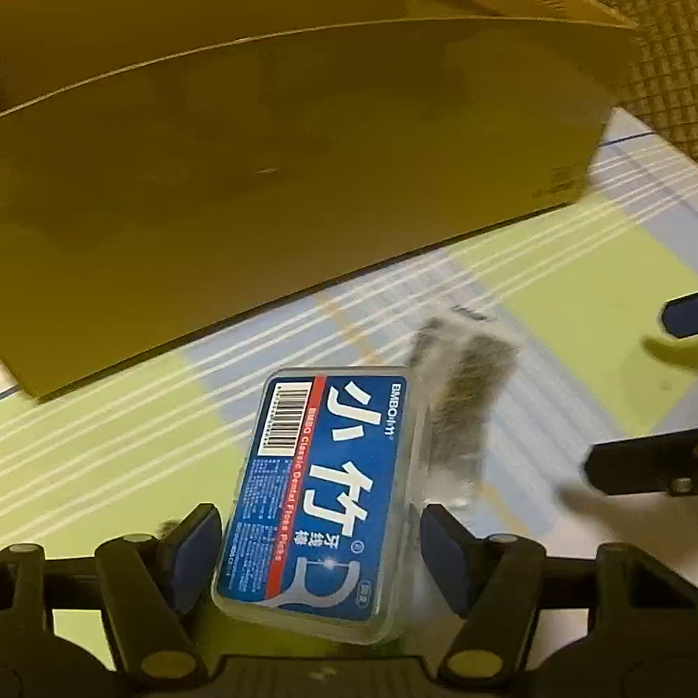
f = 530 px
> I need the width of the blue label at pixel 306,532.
4.0 cm
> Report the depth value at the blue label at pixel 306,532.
13.0 cm
